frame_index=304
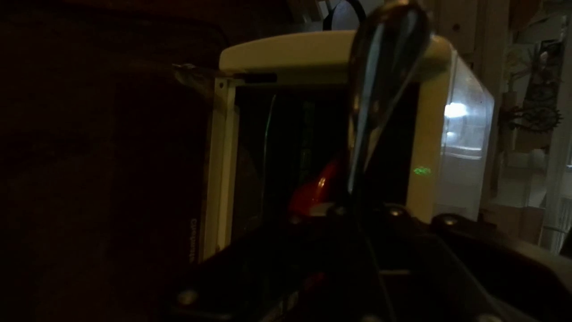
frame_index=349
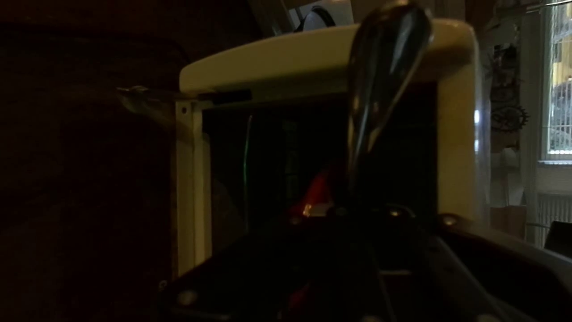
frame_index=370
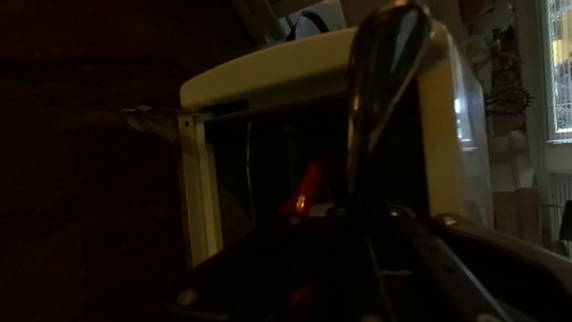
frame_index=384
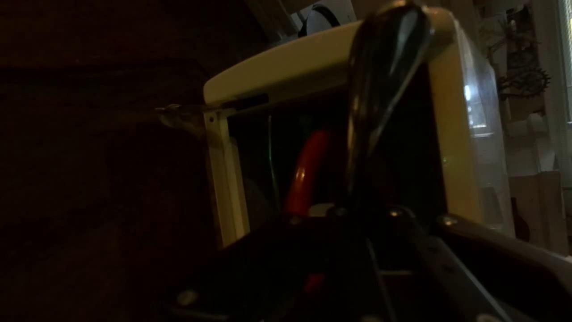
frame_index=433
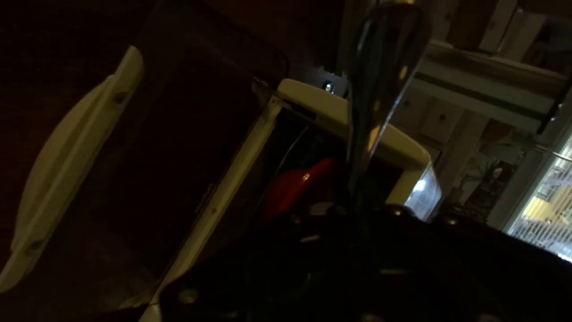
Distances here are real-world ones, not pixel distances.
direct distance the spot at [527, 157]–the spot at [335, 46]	180.8 centimetres
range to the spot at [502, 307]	7.3 centimetres
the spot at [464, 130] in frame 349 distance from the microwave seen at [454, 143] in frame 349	0.7 centimetres
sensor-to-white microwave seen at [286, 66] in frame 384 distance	21.0 centimetres
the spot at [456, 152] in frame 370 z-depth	15.4 centimetres
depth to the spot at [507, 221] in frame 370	147.3 centimetres
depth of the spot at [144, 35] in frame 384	24.9 centimetres
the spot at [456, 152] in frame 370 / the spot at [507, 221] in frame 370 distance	162.0 centimetres
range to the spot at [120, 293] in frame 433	36.1 centimetres
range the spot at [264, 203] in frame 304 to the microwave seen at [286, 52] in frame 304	16.4 centimetres
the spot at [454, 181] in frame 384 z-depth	16.9 centimetres
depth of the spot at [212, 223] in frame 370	24.2 centimetres
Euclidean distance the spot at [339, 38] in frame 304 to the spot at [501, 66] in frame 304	147.3 centimetres
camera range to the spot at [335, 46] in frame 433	46.1 centimetres
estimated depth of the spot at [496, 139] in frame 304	156.0 centimetres
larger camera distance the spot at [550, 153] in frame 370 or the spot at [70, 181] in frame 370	the spot at [550, 153] in frame 370
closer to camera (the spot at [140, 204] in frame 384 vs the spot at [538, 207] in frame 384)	the spot at [140, 204] in frame 384
